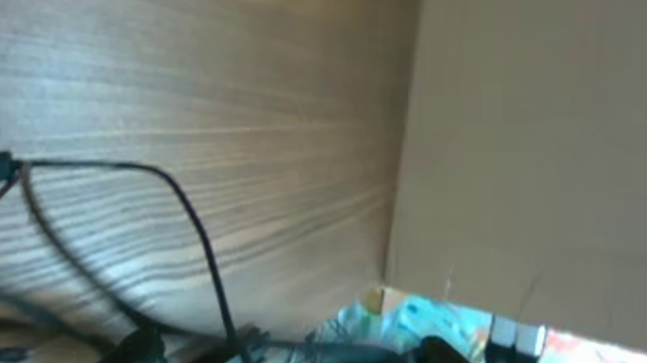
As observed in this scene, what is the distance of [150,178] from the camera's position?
0.444 meters

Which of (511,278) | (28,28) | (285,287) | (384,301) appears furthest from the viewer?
(384,301)

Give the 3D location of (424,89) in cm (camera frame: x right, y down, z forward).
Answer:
(15.9, -14.5, 89.9)

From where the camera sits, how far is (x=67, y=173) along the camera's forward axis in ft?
1.224

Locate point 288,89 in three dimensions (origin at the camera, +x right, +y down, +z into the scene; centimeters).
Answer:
(-3.8, -9.7, 59.5)

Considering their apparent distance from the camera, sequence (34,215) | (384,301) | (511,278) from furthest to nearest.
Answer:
(384,301) → (511,278) → (34,215)

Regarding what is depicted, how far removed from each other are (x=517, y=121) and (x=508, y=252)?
0.196m

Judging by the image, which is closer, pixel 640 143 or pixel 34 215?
pixel 34 215

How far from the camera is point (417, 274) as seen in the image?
943 millimetres

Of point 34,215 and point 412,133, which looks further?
point 412,133

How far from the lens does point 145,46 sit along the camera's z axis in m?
0.411

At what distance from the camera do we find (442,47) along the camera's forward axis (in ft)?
2.876

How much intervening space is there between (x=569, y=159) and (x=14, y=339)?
0.720m

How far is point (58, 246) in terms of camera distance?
0.379 meters

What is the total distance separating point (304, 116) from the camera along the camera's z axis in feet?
2.081

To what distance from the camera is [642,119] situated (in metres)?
0.763

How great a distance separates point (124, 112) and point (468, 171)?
60.0 cm

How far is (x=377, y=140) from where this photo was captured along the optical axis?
82.9 centimetres

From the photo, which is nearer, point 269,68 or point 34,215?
point 34,215

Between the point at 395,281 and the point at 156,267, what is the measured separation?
0.567 meters

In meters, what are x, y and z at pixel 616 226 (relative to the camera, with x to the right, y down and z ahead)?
(0.401, 0.060, 0.793)

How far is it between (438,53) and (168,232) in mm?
565

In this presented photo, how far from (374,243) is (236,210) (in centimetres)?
38.2
